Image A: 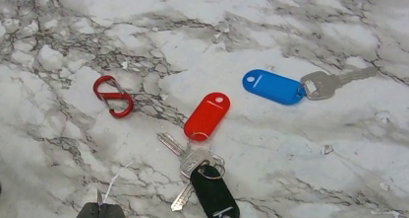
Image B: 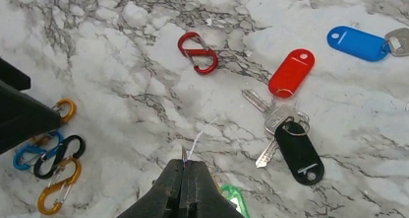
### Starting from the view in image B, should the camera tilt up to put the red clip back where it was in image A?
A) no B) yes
B

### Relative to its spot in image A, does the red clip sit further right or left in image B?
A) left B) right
B

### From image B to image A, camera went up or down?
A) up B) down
A

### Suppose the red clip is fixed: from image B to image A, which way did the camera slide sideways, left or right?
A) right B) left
A

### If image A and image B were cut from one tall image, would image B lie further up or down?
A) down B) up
A

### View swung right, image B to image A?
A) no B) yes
B

